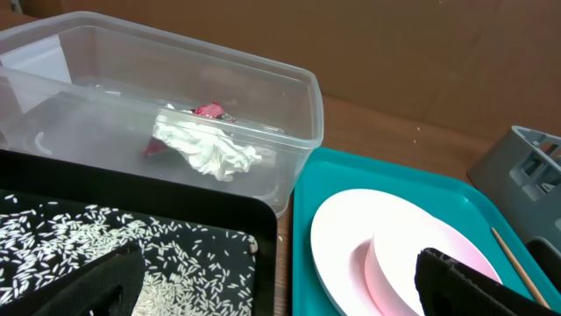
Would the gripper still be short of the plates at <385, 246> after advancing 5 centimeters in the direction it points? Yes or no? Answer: yes
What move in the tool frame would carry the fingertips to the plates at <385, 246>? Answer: It's 0.092 meters to the right, 0.107 meters down and 0.120 meters forward.
